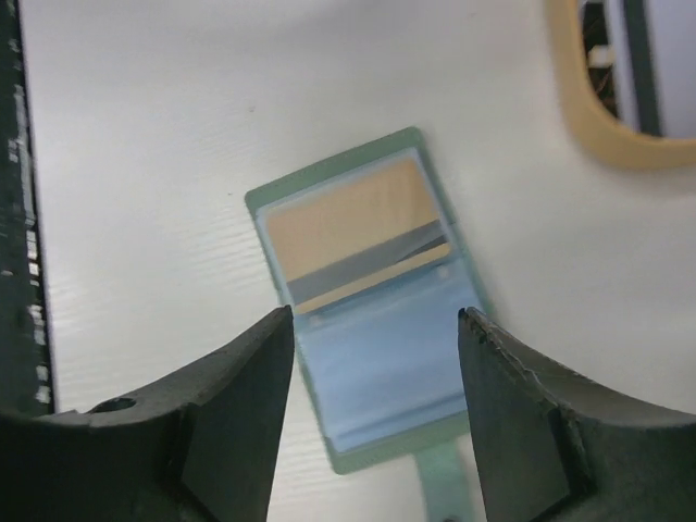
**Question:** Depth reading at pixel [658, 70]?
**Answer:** approx. 8.5 inches

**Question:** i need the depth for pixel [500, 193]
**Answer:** approx. 9.7 inches

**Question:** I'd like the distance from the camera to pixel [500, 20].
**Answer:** approx. 10.3 inches

